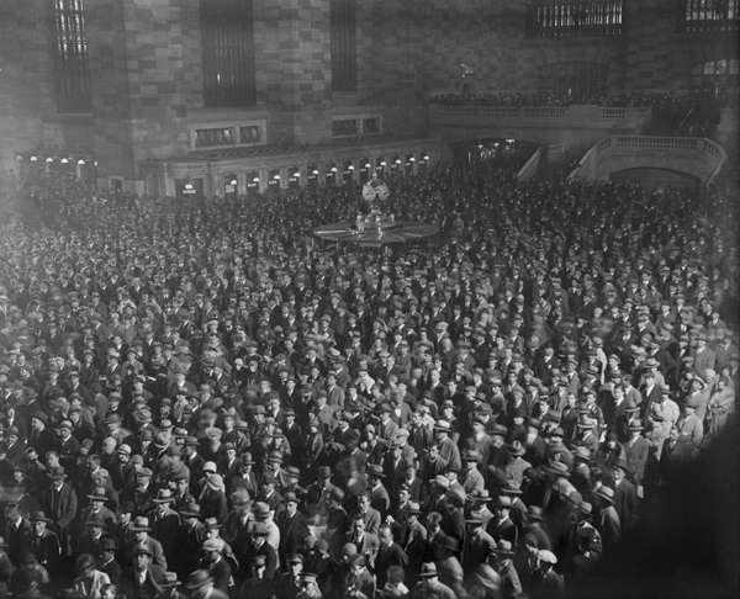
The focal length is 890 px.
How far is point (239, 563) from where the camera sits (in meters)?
8.86

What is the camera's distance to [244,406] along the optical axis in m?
12.0

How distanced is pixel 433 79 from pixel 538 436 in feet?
121

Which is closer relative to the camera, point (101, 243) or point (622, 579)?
point (622, 579)

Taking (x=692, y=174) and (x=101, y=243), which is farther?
(x=692, y=174)

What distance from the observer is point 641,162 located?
112 feet

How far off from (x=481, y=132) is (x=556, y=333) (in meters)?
29.2

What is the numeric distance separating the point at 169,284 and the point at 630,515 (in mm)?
11890

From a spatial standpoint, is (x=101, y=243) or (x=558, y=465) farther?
(x=101, y=243)

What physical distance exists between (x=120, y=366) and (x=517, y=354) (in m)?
5.95

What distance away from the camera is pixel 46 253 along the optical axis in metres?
20.0

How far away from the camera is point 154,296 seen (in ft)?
57.3

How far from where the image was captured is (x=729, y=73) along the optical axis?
40.7 meters

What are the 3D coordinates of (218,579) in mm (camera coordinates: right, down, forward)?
(-1382, 2567, 8172)

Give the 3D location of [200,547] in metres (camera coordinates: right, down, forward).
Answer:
(-1.69, 2.48, 8.91)

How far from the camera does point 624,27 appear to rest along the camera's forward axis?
44.6 meters

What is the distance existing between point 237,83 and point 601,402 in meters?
32.2

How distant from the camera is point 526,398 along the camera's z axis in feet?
38.0

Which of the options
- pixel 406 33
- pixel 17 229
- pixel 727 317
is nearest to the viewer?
pixel 727 317

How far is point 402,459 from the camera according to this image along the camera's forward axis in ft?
32.1

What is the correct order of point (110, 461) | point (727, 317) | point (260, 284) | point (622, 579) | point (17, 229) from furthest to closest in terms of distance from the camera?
point (17, 229), point (260, 284), point (727, 317), point (110, 461), point (622, 579)

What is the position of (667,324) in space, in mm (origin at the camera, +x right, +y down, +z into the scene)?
(4718, 401, 14148)

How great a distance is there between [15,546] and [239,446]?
275cm
